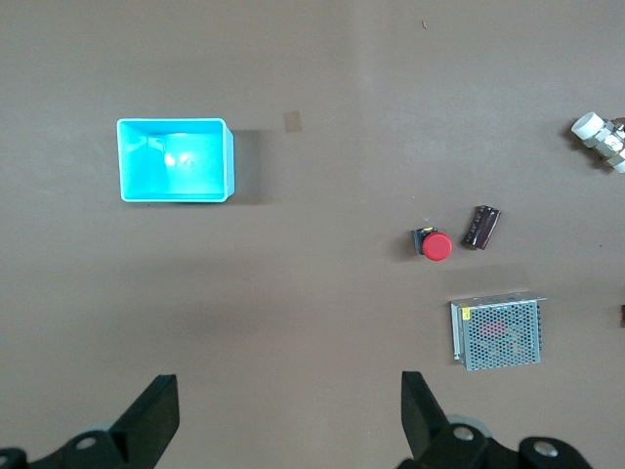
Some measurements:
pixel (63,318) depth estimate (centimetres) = 60.3
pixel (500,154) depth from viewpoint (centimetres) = 55.5
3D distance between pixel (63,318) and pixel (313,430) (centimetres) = 44.4
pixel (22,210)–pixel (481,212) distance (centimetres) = 69.9
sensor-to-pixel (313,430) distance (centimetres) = 61.8
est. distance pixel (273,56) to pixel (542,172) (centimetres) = 43.0
